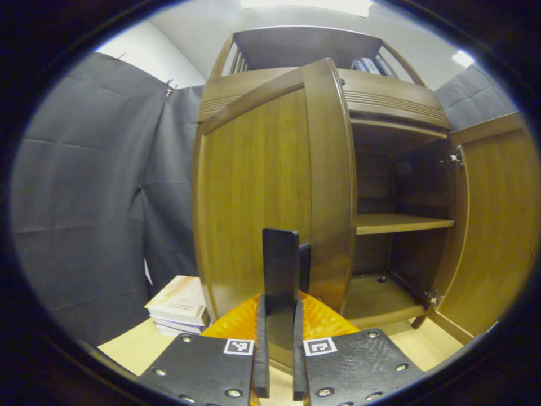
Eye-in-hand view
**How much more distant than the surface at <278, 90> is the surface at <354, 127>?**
The surface at <354, 127> is 13.8 centimeters farther back.

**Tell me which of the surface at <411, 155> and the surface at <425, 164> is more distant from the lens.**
The surface at <411, 155> is more distant.

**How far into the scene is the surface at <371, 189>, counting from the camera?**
Roughly 59.9 centimeters from the viewpoint.

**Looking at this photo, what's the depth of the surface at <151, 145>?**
Approximately 92.4 centimeters.

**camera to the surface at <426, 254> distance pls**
Depth: 35.6 centimeters.

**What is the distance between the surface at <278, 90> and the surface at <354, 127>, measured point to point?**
Looks like 21.9 centimeters.

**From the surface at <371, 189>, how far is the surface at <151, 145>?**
~124.3 centimeters

